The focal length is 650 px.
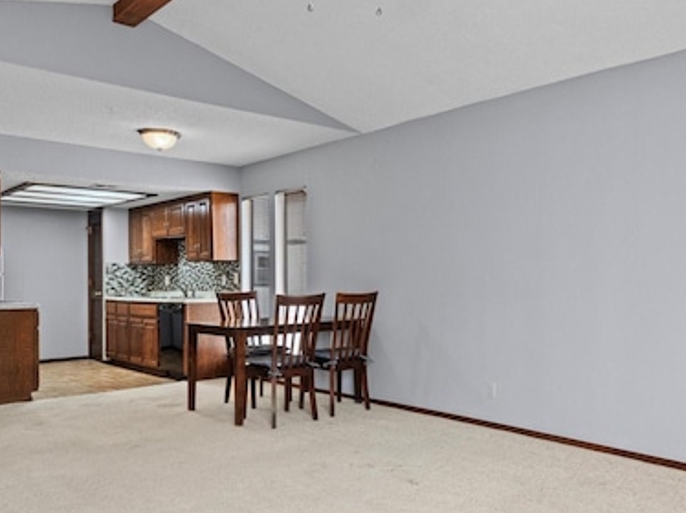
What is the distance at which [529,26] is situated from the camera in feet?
12.3

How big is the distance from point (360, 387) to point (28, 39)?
346cm

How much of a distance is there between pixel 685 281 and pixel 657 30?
1.41 meters

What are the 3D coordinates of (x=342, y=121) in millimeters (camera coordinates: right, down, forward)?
(13, -1162, 5731)

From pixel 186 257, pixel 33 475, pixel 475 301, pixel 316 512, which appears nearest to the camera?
pixel 316 512

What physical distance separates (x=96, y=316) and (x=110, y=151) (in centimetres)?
337

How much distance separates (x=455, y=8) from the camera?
3785mm

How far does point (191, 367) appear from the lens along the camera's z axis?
5586 mm

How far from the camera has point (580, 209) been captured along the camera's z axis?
407 cm

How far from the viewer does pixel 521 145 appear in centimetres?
447

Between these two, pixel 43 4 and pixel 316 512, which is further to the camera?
pixel 43 4

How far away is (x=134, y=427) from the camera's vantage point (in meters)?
4.98

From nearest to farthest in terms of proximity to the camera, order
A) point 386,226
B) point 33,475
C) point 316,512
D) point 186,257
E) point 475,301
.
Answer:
point 316,512 → point 33,475 → point 475,301 → point 386,226 → point 186,257

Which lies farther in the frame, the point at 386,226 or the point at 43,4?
the point at 386,226

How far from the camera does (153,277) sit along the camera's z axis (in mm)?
9274

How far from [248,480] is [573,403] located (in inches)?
81.7

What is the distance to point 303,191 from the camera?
671 centimetres

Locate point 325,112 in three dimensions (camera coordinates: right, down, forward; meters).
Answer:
(-0.13, -1.22, 5.64)

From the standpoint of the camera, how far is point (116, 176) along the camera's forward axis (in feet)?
22.2

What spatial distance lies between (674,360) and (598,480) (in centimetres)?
83

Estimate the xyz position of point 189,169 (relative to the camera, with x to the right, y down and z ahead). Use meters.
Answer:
(-1.61, -0.93, 7.37)

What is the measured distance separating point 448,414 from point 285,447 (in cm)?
138
